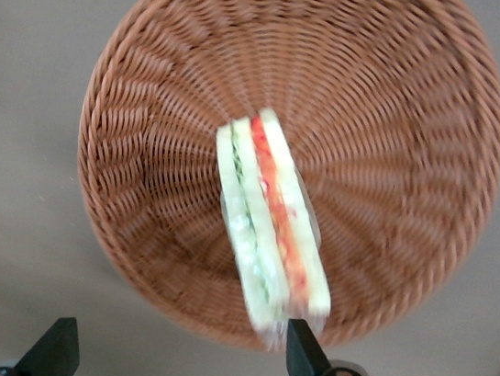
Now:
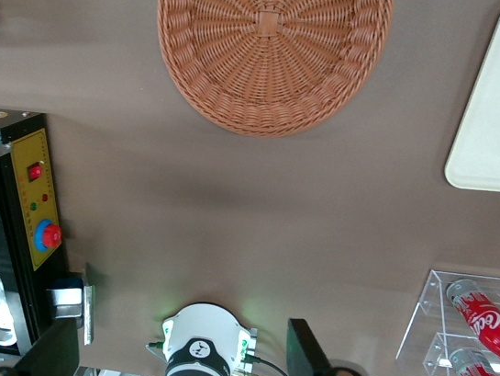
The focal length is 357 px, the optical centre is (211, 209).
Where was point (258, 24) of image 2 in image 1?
hidden
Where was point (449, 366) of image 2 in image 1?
out of view
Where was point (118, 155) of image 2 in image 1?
out of view
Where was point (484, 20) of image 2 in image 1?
out of view
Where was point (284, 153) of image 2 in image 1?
[250, 353]
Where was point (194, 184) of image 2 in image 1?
[95, 361]
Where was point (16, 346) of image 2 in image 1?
out of view
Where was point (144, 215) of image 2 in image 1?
out of view
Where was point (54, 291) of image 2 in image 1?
out of view
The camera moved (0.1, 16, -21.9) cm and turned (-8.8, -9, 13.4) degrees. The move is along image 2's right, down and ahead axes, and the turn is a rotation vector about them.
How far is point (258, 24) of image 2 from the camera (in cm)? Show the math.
Same point in image 1: hidden, so can't triangulate
Depth ~ 49.4 cm
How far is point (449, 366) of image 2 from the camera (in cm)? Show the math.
Same point in image 1: out of view, so can't triangulate
Depth ~ 70.7 cm
